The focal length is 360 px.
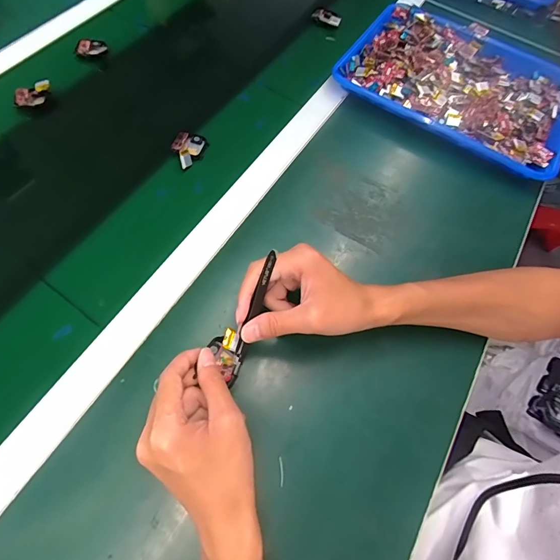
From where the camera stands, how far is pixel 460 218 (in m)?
0.478

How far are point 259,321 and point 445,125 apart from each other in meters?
0.390

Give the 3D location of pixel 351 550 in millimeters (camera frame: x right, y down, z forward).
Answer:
(58, 223, 333)

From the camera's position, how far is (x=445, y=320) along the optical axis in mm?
378

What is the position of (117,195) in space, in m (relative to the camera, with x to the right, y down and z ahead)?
(-0.278, -0.144, 0.587)

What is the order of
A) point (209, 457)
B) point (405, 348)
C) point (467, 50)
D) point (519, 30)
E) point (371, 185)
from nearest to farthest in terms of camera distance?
point (209, 457), point (405, 348), point (371, 185), point (467, 50), point (519, 30)

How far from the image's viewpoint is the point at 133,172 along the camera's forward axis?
58.4 cm

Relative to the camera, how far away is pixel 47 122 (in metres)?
0.487

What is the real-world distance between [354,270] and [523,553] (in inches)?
11.04

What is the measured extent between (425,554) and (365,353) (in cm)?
21.5

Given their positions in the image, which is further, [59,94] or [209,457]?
[59,94]

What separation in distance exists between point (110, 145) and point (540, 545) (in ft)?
2.232

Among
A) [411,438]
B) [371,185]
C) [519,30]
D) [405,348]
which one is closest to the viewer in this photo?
[411,438]

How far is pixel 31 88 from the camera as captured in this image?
460 mm

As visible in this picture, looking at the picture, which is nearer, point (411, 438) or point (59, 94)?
point (411, 438)

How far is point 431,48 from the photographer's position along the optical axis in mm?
553

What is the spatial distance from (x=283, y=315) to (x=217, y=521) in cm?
15.4

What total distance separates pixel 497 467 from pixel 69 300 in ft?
1.675

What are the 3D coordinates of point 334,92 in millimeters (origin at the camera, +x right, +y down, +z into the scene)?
(83, -288, 537)

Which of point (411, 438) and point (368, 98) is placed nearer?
point (411, 438)

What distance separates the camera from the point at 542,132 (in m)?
0.535

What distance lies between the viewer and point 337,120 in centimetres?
51.8

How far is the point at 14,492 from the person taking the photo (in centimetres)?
31.2
